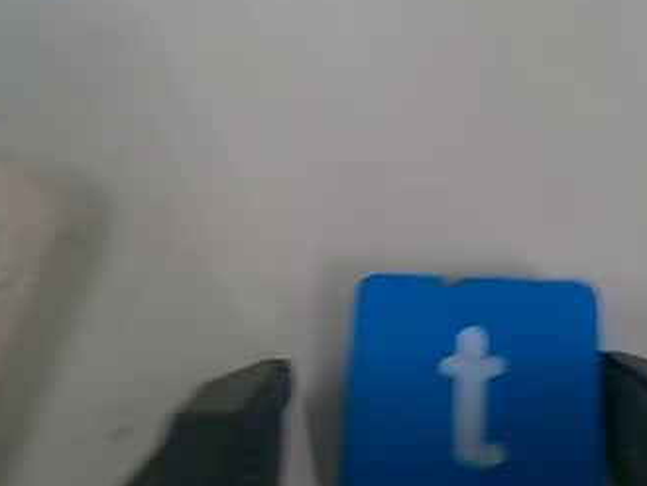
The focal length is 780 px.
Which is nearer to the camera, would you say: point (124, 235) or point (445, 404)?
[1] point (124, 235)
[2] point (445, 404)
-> [2] point (445, 404)
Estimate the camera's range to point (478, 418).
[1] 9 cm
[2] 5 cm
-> [1] 9 cm
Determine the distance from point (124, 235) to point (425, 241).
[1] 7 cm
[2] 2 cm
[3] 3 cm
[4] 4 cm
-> [4] 4 cm
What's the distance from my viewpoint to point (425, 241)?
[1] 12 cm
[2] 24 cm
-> [1] 12 cm
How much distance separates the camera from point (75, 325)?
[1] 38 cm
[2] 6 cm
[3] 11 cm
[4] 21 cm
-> [3] 11 cm
